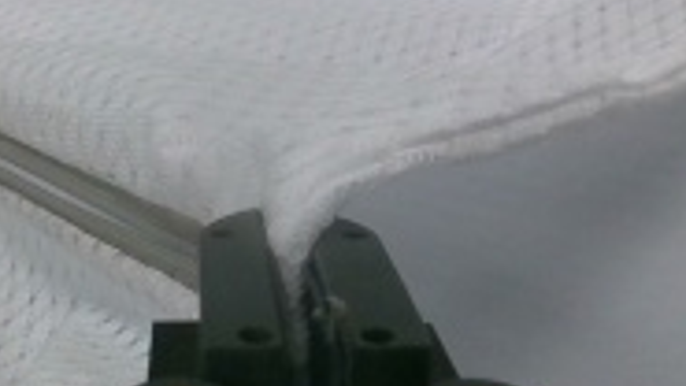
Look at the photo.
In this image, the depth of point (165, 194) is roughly 17 centimeters.
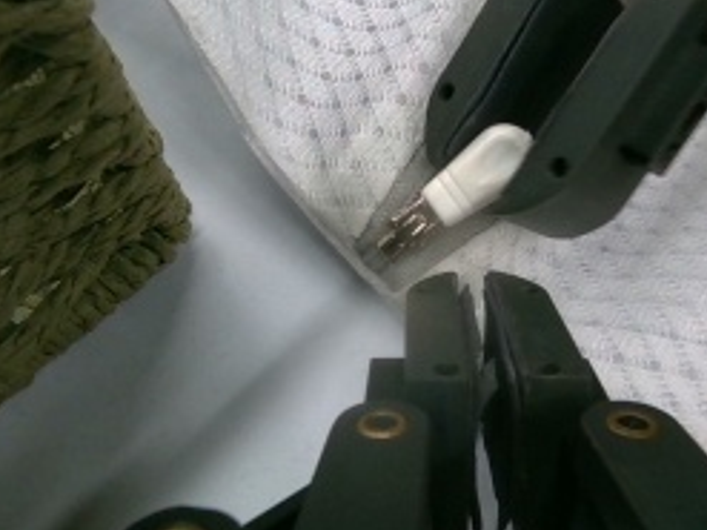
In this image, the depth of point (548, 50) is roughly 11 centimeters.
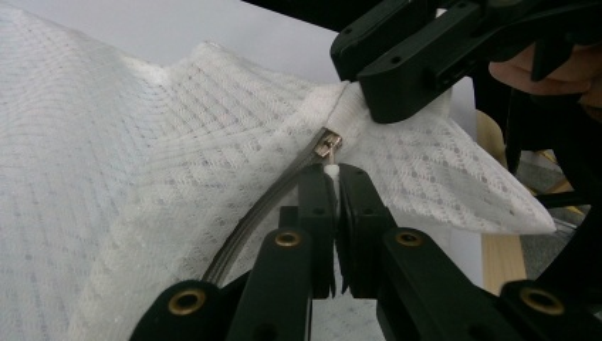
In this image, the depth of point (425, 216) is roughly 14 centimeters.
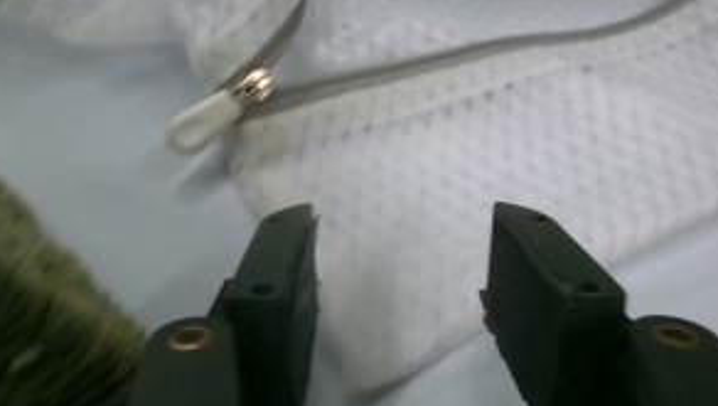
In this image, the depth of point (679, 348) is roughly 6 centimeters.
